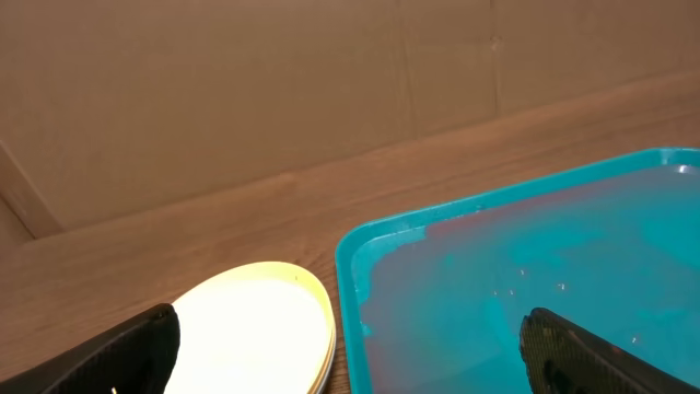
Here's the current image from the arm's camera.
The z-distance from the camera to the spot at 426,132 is 0.626 metres.
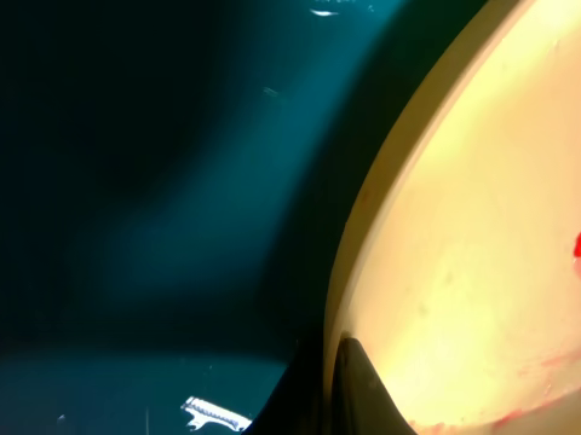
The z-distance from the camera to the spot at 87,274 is 0.075 metres.
